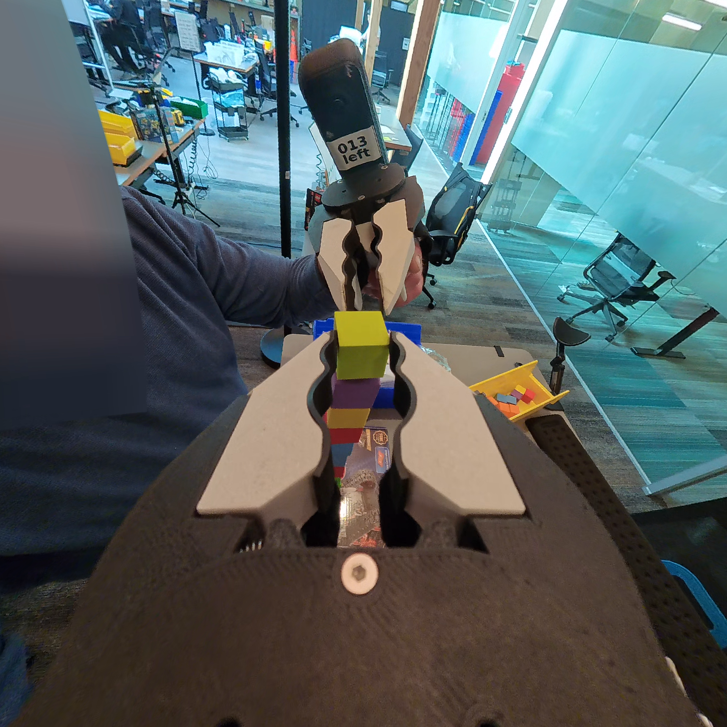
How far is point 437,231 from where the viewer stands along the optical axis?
228.2 centimetres

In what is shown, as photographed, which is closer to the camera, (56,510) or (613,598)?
(613,598)

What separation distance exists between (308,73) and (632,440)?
9.536 ft

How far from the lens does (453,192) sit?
2.516 meters

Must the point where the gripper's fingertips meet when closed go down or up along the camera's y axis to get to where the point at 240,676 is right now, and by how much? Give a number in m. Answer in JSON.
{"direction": "down", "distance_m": 0.055}

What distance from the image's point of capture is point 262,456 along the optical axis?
2.90 inches

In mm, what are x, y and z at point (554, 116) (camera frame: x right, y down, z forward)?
(1849, -2383, 2946)

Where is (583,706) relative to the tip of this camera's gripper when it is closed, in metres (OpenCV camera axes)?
(0.027, 0.057, -0.115)

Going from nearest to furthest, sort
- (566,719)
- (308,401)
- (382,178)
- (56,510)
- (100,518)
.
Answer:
(566,719) → (308,401) → (382,178) → (56,510) → (100,518)

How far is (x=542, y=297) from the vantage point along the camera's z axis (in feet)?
10.760

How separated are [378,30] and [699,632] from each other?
717.8 centimetres

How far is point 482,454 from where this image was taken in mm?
75

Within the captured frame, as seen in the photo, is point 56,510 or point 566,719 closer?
point 566,719

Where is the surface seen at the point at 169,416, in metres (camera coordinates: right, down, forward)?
(-0.237, 0.065, 0.372)

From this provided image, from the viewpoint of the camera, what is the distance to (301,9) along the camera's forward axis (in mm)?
4934

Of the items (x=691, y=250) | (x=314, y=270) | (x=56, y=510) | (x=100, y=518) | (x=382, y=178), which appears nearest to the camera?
(x=382, y=178)

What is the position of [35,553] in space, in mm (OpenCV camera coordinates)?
(-307, 178, 286)

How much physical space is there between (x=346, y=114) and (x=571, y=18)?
174.43 inches

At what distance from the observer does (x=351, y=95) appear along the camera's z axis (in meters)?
0.212

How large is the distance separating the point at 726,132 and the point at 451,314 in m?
1.848

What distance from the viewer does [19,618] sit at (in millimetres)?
1135

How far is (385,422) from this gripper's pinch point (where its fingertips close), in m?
0.586

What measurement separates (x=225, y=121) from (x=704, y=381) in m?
6.734

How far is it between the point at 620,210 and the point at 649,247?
0.409 m

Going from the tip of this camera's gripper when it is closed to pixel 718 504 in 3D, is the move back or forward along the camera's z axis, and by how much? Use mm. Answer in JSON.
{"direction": "forward", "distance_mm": 711}

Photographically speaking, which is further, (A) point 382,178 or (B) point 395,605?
(A) point 382,178

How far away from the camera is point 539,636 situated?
0.043 metres
